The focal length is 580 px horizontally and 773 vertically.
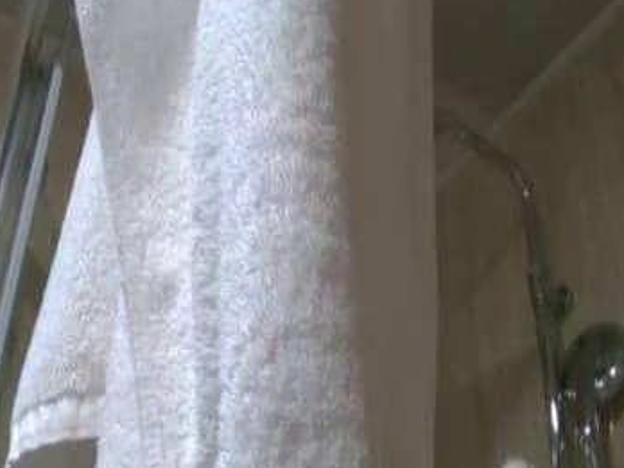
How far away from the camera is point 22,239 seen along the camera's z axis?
20.04 inches

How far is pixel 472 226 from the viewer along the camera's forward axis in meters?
1.18

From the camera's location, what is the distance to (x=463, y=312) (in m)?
1.15

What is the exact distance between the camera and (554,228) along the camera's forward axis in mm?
1013

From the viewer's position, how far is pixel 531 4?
1005 millimetres

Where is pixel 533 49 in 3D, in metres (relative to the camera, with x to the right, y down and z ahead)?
(0.368, -0.231, 1.062)

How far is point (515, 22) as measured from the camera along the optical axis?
1026 millimetres

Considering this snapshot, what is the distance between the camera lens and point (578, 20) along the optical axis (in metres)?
1.02

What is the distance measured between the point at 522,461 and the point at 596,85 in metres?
0.47

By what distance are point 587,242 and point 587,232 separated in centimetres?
1.4

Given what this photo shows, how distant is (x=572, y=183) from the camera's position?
1005 millimetres

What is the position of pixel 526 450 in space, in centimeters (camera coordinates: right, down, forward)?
(33.3, 25.6, 93.5)

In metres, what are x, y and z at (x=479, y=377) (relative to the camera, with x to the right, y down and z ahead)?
(0.295, 0.194, 1.070)

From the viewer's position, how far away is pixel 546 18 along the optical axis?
3.353 ft
